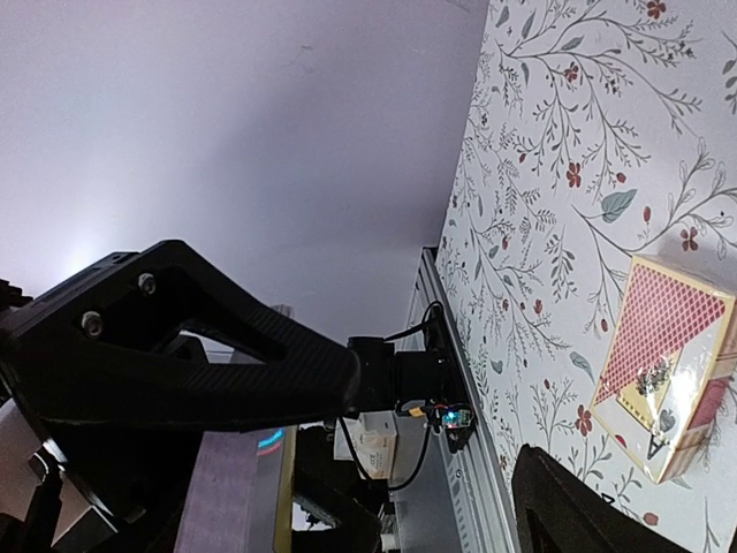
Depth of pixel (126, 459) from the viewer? 96 millimetres
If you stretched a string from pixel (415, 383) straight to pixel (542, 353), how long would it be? 205 millimetres
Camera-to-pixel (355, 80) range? 465 millimetres
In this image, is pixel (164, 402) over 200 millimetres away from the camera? no
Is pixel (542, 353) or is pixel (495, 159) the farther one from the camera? pixel (495, 159)
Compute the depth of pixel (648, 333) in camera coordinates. 148 millimetres
